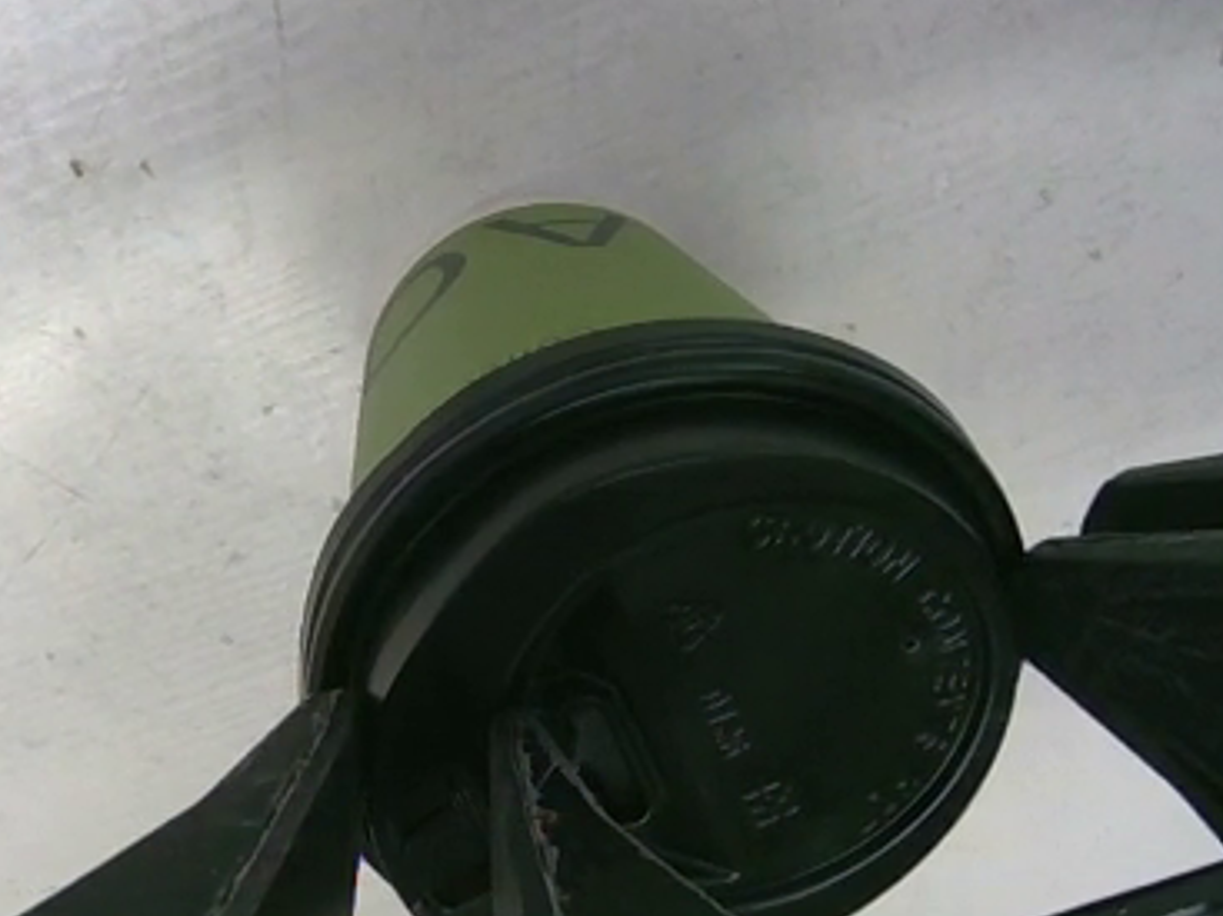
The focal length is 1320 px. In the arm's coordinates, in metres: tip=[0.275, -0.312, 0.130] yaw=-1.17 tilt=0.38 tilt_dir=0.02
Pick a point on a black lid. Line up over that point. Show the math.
Black lid: pixel (721, 547)
Going straight down, the gripper lands at: (422, 732)
Gap right in the picture ≈ 0.032 m
Gap up in the picture ≈ 0.022 m
Picture right, in the arm's axes = (cos(yaw), sin(yaw)) = (cos(-1.17), sin(-1.17)) = (0.390, -0.921)
Picture up, in the arm's axes = (-sin(yaw), cos(yaw)) = (0.921, 0.390)
Move = gap right · picture right + gap up · picture up = 0.032 · (0.390, -0.921) + 0.022 · (0.921, 0.390) = (0.033, -0.021) m
New position = tip + move = (0.275, -0.312) + (0.033, -0.021) = (0.308, -0.333) m
Length of the move = √(0.033² + (-0.021)²) = 0.039 m
Already lined up (within 0.02 m)? 0.039 ≥ 0.02, so no
